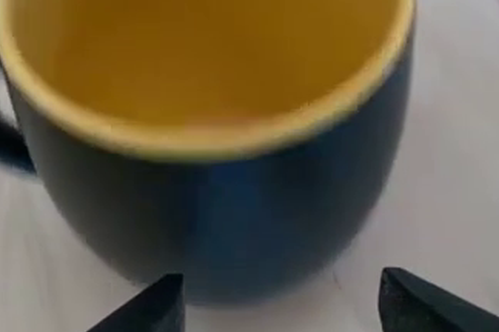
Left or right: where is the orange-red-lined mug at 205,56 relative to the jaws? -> For the orange-red-lined mug at 205,56, it's left.
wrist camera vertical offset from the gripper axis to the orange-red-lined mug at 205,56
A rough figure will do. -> Nudge it 5 cm up.
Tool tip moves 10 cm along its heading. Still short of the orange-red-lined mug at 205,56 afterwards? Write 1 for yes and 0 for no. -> 0
